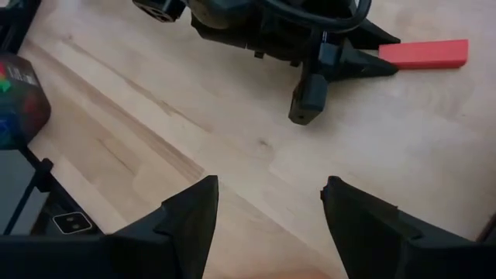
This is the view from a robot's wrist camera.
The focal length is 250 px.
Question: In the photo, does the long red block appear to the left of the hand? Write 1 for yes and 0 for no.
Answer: 0

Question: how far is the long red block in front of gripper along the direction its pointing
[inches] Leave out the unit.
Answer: 6.4

